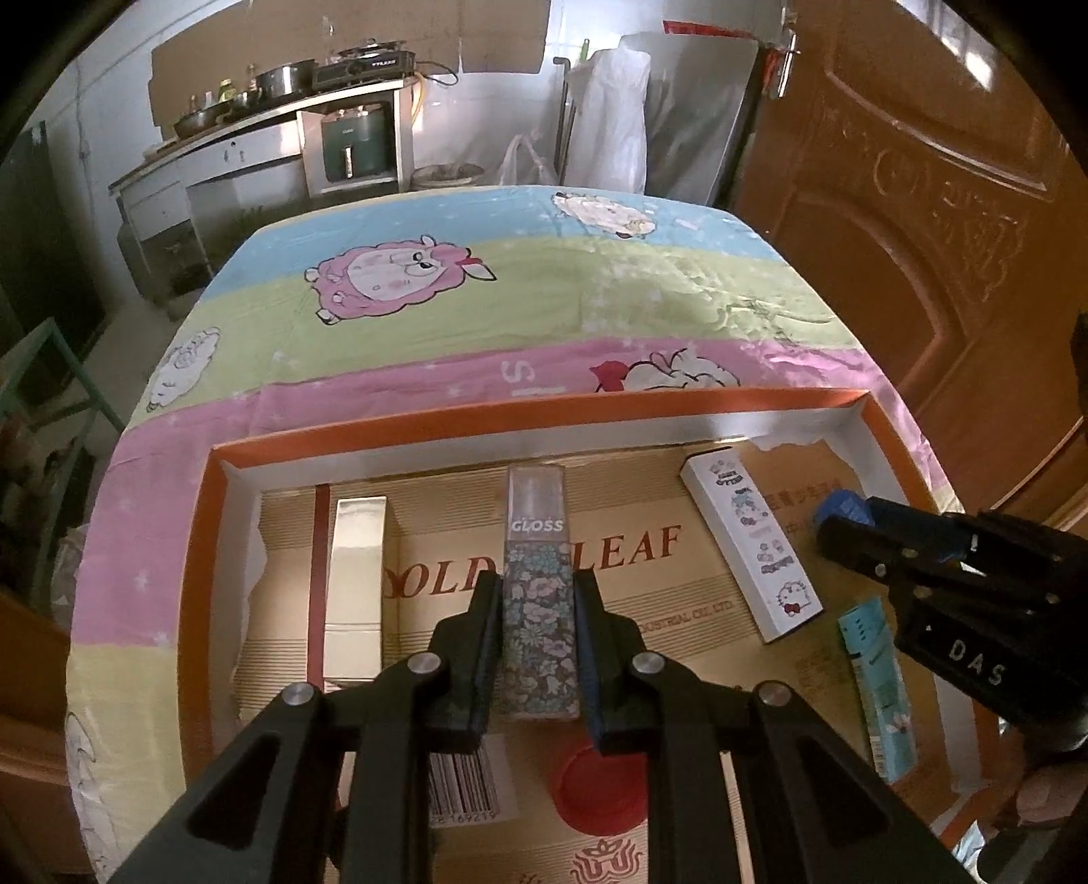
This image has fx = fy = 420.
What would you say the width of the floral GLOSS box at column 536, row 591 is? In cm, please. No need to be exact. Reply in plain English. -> 2cm, roughly.
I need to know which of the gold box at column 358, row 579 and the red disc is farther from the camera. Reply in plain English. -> It would be the gold box.
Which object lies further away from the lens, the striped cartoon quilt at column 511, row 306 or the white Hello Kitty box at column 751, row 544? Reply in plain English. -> That's the striped cartoon quilt.
